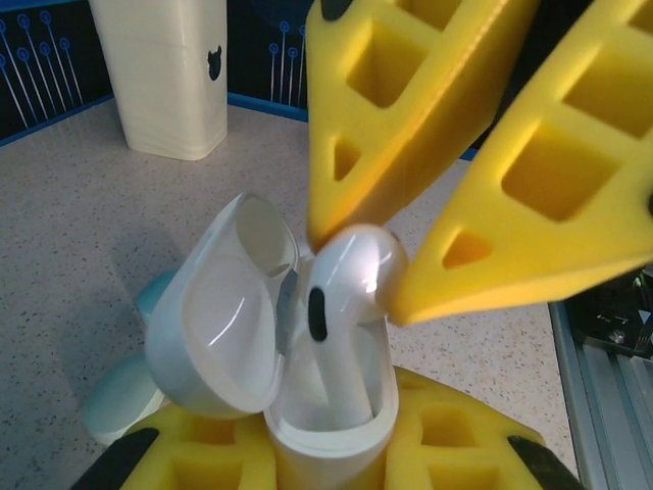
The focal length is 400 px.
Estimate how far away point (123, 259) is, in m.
0.39
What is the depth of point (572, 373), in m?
0.34
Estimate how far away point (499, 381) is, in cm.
33.1
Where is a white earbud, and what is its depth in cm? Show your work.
Location: (359, 267)
Edge pixels: (328, 403), (368, 225)
Apparent span = √((368 − 328)² + (403 − 225)²) = 182 px
Actual span ≈ 2.7 cm
Depth = focal length × actual span / apparent span = 400 × 2.7 / 182 = 5.9 cm
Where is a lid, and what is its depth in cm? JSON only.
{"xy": [216, 334], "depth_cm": 5.5}
